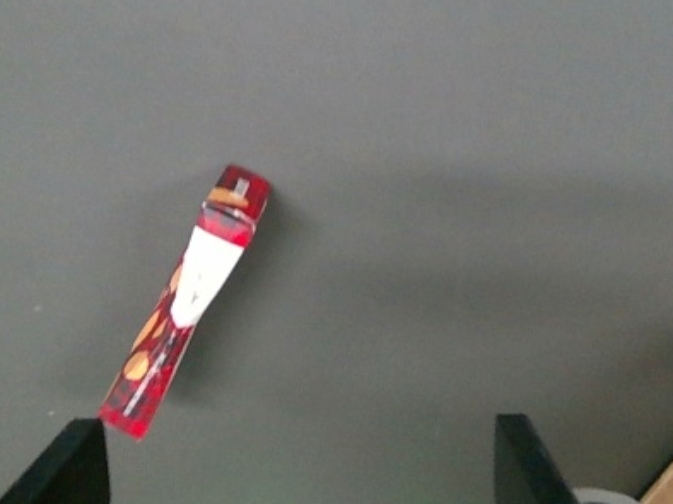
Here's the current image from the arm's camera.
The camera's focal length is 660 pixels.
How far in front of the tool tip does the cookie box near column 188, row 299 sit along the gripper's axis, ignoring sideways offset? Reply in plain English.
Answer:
Counting only the direction the gripper points, the cookie box near column 188, row 299 is ahead of the jaw tips by 0.307 metres.
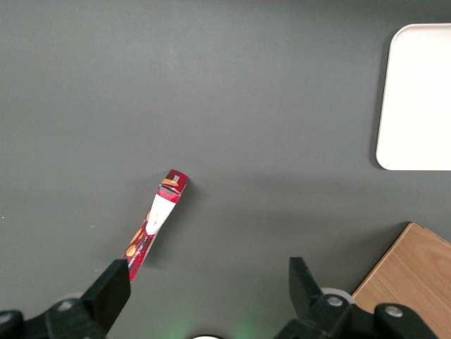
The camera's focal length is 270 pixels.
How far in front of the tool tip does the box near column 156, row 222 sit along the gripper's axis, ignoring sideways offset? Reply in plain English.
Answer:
Counting only the direction the gripper points, the box near column 156, row 222 is ahead of the jaw tips by 0.313 metres.
